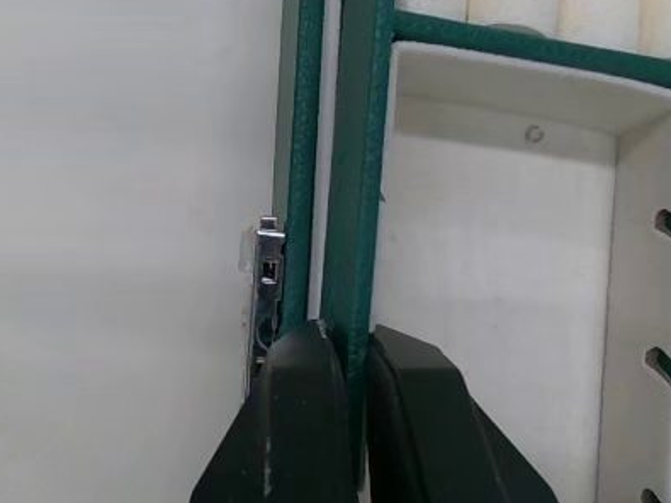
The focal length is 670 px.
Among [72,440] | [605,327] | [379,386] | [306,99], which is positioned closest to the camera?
[379,386]

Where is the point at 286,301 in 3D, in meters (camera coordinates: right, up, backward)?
(-0.008, -0.008, -0.103)

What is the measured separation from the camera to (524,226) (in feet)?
0.402

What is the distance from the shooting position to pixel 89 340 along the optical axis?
152 mm

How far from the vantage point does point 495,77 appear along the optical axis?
0.362 feet

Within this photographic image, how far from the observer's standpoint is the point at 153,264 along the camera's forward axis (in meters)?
0.157

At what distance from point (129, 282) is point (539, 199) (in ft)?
0.305

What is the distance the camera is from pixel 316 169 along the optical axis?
0.103 meters

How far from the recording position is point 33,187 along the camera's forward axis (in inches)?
6.07

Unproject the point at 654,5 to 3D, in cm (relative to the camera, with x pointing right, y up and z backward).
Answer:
(5.4, 4.2, -11.7)

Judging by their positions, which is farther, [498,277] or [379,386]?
[498,277]

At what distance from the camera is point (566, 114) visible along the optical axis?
0.122 metres

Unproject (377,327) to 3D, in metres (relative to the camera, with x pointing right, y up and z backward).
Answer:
(0.006, -0.011, -0.094)

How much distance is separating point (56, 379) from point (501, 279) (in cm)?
10.2

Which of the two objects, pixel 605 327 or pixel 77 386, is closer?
pixel 605 327

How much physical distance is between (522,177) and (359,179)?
4.2 centimetres

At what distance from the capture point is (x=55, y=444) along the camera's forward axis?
0.148 m

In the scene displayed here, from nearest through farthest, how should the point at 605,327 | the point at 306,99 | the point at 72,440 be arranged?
the point at 306,99, the point at 605,327, the point at 72,440

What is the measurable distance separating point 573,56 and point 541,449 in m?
0.068

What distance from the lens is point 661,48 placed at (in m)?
0.116

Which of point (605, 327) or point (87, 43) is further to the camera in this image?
point (87, 43)

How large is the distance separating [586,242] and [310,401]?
75 millimetres
